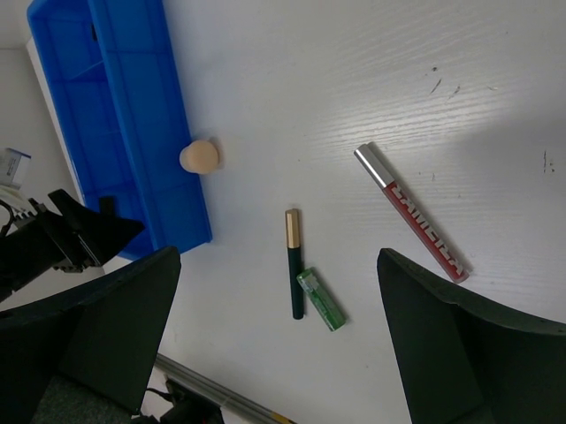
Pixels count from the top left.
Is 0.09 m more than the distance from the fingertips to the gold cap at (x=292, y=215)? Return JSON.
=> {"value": false}
